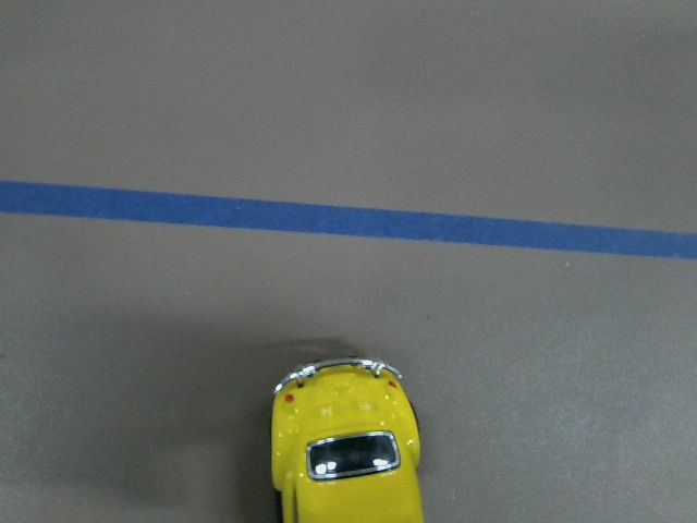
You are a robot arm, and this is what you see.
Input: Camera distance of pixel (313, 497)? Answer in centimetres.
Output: Approx. 13.8 centimetres
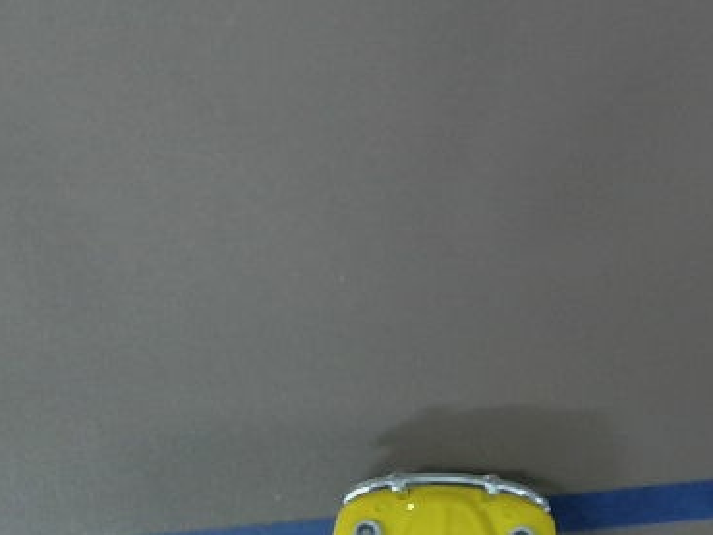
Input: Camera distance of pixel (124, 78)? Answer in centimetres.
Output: Approx. 18.0 centimetres
